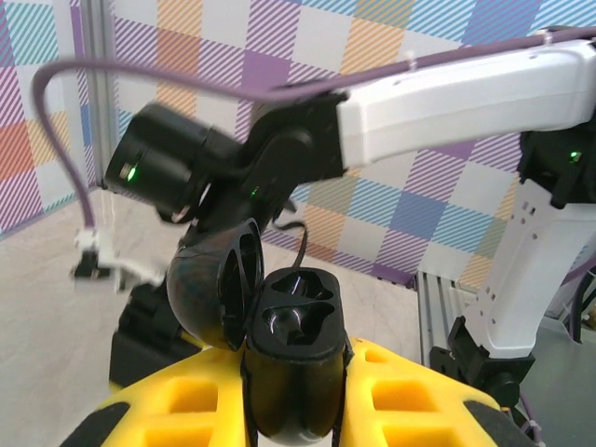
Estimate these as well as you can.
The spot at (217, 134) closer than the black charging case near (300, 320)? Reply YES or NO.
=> NO
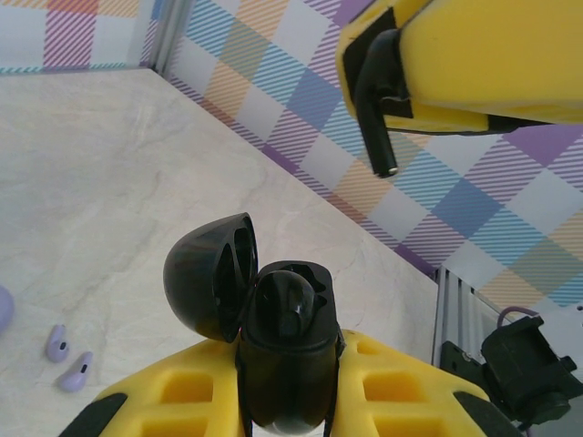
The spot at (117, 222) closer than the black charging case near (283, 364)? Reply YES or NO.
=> NO
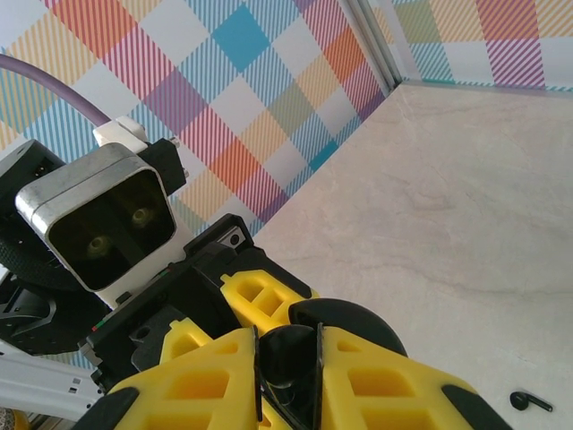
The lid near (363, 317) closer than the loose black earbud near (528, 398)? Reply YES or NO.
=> YES
